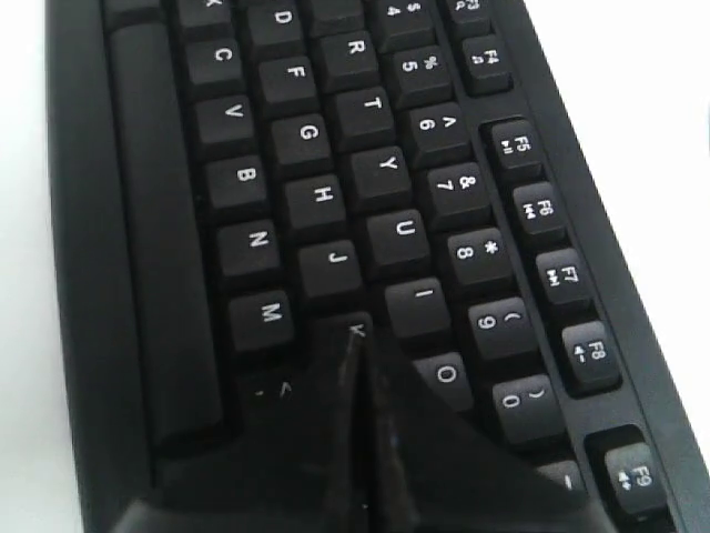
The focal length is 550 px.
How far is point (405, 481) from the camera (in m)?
0.060
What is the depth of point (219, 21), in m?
0.157
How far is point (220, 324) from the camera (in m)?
0.132
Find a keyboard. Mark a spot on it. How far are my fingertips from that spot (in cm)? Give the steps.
Where the fingertips would meet: at (361, 397), depth ≈ 12.0 cm
Keyboard: at (301, 144), depth ≈ 14.7 cm
Ahead = object depth - fingertip depth = 14.7 - 12.0 = 2.7 cm
Right of the fingertips ≈ -1.6 cm
Down from the fingertips ≈ -6.0 cm
Distance = √(ahead² + right² + down²) = √(2.7² + (-1.6)² + (-6.0)²) = 6.8 cm
